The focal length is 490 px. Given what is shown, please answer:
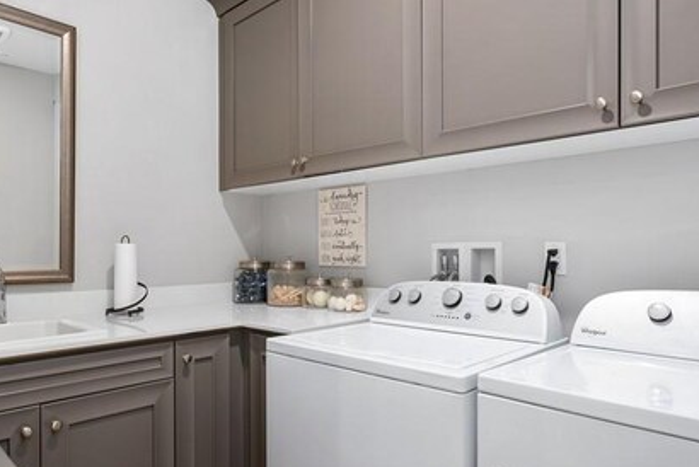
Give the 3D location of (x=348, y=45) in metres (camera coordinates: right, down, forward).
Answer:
(-0.01, -0.71, 1.91)

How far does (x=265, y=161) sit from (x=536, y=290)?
1.26 meters

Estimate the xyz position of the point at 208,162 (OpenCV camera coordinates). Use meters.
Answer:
(-0.71, -0.35, 2.46)

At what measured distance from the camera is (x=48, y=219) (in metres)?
1.88

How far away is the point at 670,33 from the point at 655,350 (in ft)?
2.50

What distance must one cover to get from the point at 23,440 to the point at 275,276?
49.1 inches

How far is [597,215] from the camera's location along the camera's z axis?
5.31ft

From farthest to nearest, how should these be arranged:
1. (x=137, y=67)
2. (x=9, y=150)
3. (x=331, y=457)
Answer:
(x=137, y=67), (x=9, y=150), (x=331, y=457)

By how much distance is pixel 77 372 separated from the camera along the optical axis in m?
1.42

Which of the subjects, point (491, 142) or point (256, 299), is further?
point (256, 299)

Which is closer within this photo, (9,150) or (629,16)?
(629,16)

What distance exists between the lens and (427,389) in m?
1.09

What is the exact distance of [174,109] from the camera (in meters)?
2.32

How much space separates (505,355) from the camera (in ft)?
4.15

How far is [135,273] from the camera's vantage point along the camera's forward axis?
2043 mm

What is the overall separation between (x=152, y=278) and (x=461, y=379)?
1622 mm

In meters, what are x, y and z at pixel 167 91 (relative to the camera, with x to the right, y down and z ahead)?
(-0.86, -0.66, 2.29)

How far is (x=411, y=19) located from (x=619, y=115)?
0.76 metres

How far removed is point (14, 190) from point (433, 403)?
1726 millimetres

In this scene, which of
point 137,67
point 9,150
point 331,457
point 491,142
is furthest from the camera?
point 137,67

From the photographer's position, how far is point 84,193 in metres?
1.98

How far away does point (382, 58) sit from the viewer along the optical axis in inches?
71.2

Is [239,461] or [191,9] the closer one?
[239,461]
